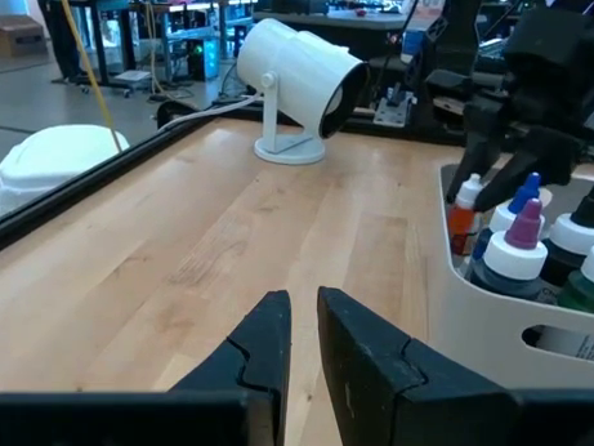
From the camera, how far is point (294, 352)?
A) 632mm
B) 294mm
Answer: B
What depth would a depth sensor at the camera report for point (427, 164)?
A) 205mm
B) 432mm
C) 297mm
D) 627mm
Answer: D
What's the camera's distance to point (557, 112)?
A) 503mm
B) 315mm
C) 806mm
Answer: B
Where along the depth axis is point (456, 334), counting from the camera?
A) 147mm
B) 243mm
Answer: B
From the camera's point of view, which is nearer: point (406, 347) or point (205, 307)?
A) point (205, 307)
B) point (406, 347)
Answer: B
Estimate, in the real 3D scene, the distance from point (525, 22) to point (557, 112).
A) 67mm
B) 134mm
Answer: A
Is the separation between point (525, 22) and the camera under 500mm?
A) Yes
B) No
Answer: A
